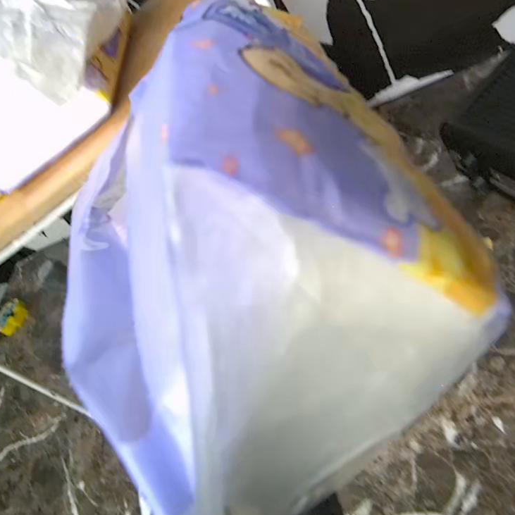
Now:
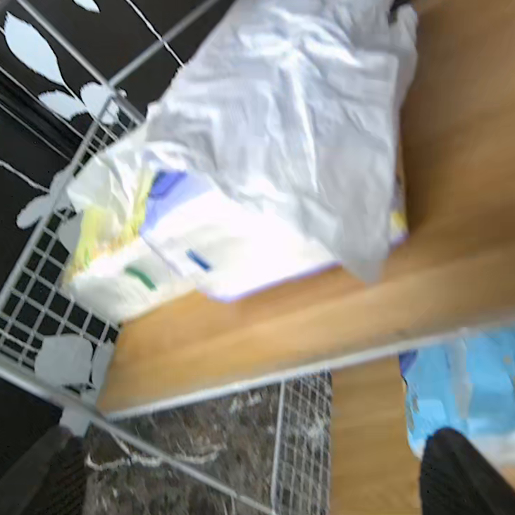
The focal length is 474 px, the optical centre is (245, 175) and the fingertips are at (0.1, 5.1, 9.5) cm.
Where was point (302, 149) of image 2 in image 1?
[24, 42]
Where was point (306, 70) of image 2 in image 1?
[35, 9]
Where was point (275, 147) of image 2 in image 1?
[7, 43]
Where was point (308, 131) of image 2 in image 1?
[29, 35]
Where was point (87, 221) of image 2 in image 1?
out of view
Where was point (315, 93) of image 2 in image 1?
[38, 19]
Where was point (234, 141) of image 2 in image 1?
out of view
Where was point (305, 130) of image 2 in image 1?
[27, 35]
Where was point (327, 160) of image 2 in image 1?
[39, 47]
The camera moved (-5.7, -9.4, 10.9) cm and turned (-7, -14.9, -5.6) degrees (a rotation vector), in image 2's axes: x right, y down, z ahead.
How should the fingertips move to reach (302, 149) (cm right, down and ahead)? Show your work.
Match in image 1: (24, 42)
Lens distortion: small, but non-square pixels can throw off triangulation
Depth ≈ 14.4 cm
Right of the camera = (x - centre x) · depth / focal length = (302 - 245) · 14.4 / 474 = 1.7 cm
Down from the camera = (y - centre y) · depth / focal length = (149 - 175) · 14.4 / 474 = -0.8 cm
Offset = (right, down, depth) - fingertips = (1.7, -0.8, 14.4) - (0.1, 5.1, 9.5) = (1.6, -5.9, 4.9) cm
Between the fingers? no
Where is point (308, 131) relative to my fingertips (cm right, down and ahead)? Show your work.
Match in image 1: (29, 35)
Lens distortion: small, but non-square pixels can throw off triangulation
Depth ≈ 14.7 cm
Right of the camera = (x - centre x) · depth / focal length = (308 - 245) · 14.7 / 474 = 2.0 cm
Down from the camera = (y - centre y) · depth / focal length = (131 - 175) · 14.7 / 474 = -1.4 cm
Offset = (right, down, depth) - fingertips = (2.0, -1.4, 14.7) - (0.1, 5.1, 9.5) = (1.9, -6.5, 5.2) cm
Between the fingers? no
